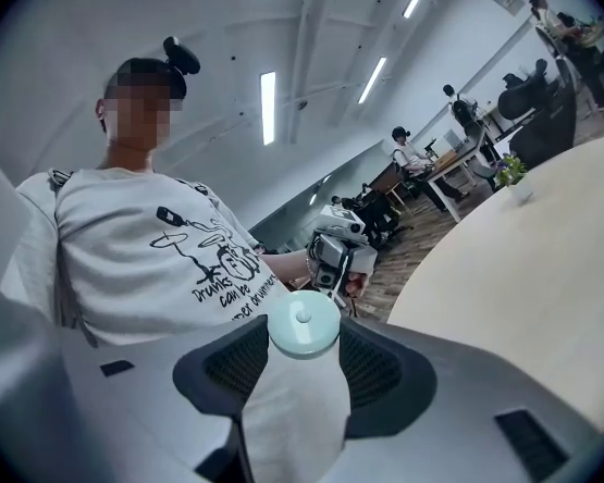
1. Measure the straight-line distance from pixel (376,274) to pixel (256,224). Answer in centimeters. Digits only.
281
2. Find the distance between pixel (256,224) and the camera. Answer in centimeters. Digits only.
385
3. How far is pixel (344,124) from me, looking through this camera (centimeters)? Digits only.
472
